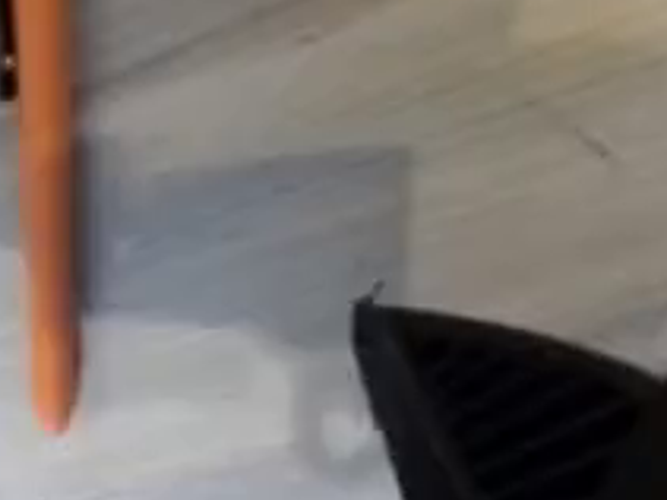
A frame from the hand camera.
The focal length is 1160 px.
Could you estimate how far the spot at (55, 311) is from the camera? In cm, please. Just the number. 25.0
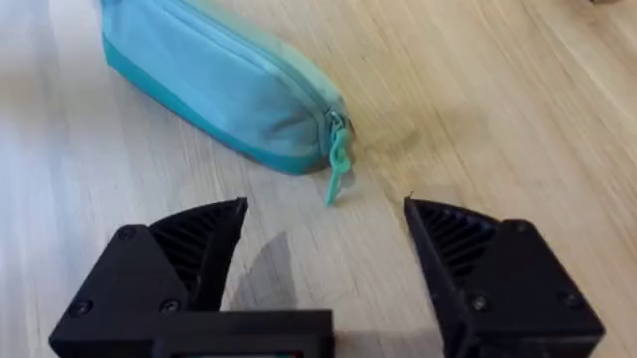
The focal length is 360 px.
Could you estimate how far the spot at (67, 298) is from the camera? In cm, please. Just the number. 27.2
